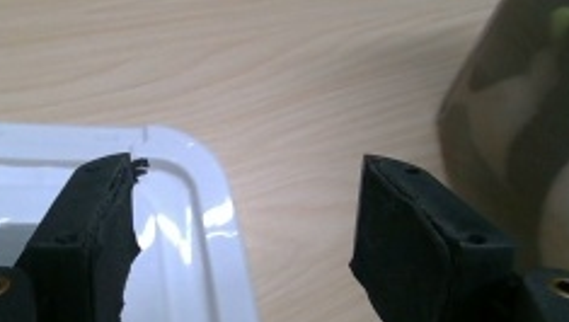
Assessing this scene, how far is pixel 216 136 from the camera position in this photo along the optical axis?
278mm

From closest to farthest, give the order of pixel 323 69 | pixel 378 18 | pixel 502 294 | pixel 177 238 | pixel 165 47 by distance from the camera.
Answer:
pixel 502 294 → pixel 177 238 → pixel 165 47 → pixel 323 69 → pixel 378 18

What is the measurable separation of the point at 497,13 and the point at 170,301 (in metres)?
0.22

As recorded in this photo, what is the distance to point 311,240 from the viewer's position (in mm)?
254

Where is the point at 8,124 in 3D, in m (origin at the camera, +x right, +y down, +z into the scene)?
(-0.130, -0.017, 0.231)

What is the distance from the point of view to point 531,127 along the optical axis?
24.7cm

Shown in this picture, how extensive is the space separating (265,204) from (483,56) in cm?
14.0

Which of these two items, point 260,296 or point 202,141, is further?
point 202,141

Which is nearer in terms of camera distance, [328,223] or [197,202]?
[197,202]

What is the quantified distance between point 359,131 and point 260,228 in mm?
97

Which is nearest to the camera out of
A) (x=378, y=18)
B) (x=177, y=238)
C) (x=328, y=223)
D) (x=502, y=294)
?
(x=502, y=294)

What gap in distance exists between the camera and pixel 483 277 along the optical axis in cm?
7.4

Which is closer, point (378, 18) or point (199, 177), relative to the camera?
point (199, 177)

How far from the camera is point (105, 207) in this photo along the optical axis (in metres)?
0.08

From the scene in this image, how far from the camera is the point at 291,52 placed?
34.4 cm

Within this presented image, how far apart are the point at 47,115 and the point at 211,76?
0.10 m

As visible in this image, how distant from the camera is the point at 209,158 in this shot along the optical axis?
251mm

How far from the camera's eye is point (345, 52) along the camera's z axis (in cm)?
36.1

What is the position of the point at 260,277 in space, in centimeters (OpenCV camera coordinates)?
(-1.1, 5.2, 23.3)

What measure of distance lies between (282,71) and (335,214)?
0.10 meters

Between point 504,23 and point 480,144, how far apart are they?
0.06 metres

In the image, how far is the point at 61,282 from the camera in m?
0.07

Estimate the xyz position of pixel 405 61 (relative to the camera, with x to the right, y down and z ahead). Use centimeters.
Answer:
(8.0, -6.7, 37.4)
